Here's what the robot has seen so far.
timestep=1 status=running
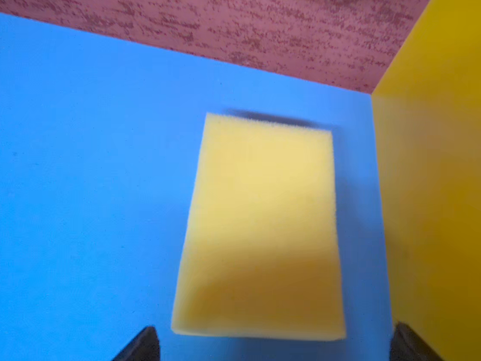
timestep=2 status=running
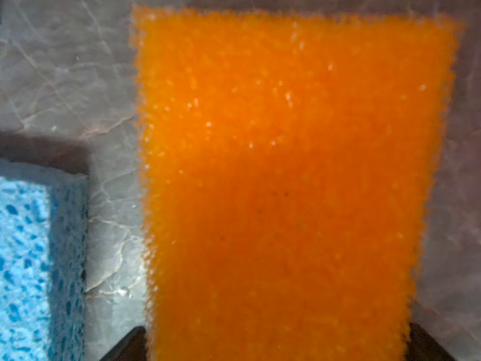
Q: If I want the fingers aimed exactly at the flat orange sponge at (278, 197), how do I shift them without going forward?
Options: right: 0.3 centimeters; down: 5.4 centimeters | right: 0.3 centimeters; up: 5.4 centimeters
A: right: 0.3 centimeters; up: 5.4 centimeters
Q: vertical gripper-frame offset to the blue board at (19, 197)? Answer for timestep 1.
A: Up: 1.4 centimeters
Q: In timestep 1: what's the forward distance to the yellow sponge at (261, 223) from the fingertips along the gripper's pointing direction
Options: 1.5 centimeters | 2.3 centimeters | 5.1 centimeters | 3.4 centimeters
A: 5.1 centimeters
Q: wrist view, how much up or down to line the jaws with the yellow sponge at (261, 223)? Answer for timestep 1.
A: Up: 0.9 centimeters
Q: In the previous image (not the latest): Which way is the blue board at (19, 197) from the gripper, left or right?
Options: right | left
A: left
